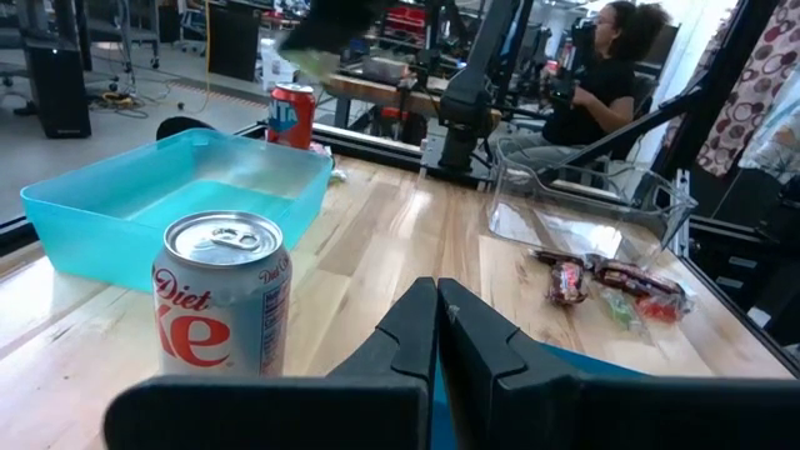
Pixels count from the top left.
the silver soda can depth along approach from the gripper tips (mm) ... 67
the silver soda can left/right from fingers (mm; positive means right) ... -90
